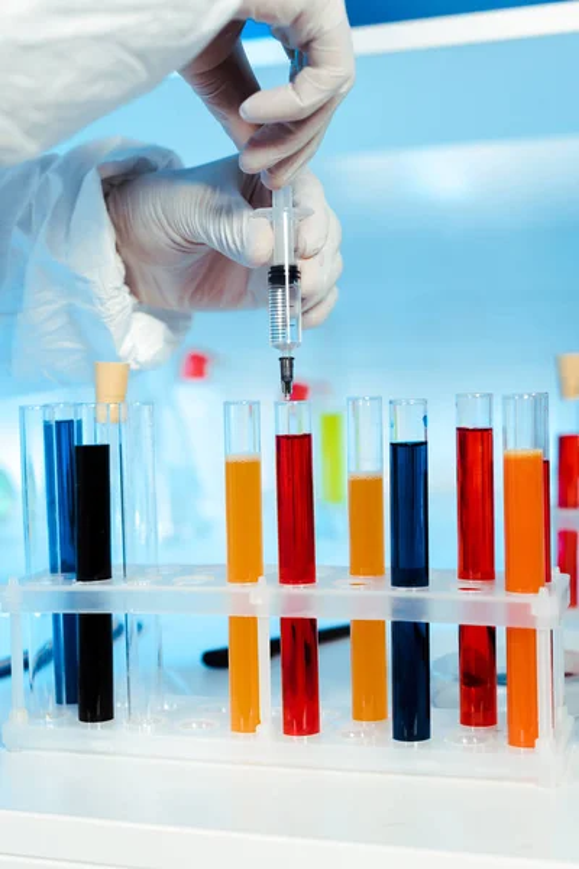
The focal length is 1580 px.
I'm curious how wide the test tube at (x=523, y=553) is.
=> 1.5 cm.
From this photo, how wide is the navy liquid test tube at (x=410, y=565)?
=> 1.4 cm.
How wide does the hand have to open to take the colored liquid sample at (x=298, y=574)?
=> 1.2 cm.
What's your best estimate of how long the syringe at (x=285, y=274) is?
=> 15.2 cm.
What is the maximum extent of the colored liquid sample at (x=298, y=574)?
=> 12.5 cm.
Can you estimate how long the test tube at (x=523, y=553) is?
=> 14.3 cm.
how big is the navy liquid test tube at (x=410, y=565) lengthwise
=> 14.0 cm.
